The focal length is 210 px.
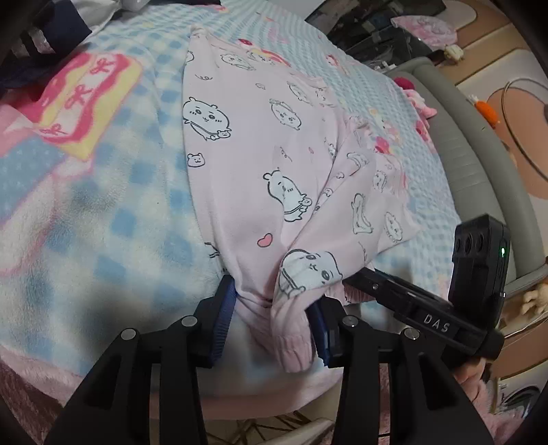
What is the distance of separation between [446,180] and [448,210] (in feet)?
0.83

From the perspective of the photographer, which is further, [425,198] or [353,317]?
[425,198]

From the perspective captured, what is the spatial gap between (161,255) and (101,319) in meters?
0.04

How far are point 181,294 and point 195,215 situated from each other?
4.1cm

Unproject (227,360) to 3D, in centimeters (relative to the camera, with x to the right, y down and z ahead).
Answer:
(-2.1, 6.7, 8.9)

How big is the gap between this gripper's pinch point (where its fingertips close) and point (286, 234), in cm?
3.3

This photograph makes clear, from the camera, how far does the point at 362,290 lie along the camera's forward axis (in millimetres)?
144

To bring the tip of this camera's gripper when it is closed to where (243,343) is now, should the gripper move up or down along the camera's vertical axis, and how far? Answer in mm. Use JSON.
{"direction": "down", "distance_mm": 27}

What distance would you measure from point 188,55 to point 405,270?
34.9cm

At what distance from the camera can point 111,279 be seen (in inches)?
2.81

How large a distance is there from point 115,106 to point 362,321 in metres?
0.17

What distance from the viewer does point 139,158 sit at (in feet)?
0.32

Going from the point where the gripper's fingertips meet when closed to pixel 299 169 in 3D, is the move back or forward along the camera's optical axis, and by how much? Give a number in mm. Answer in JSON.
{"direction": "forward", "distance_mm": 34}

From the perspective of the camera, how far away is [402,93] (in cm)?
72.5

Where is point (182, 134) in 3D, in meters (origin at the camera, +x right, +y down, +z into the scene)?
(-0.055, -0.060, 0.119)

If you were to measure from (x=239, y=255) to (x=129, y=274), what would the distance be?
0.06 metres

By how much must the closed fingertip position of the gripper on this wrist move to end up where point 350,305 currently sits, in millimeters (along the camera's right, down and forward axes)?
(71, 33, 34)

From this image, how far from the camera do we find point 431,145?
672 millimetres

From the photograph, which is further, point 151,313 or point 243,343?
point 243,343

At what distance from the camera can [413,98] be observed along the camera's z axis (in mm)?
700

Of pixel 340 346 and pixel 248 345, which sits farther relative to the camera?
pixel 248 345

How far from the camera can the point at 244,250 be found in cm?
11.1

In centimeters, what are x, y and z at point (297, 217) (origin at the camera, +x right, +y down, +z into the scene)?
(1.9, -0.6, 13.8)

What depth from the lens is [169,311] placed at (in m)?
0.08

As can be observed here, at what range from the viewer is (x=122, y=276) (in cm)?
7.5

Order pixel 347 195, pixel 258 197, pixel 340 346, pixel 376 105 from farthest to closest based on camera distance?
pixel 376 105 > pixel 347 195 > pixel 258 197 > pixel 340 346

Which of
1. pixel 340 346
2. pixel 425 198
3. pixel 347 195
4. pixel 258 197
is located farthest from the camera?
pixel 425 198
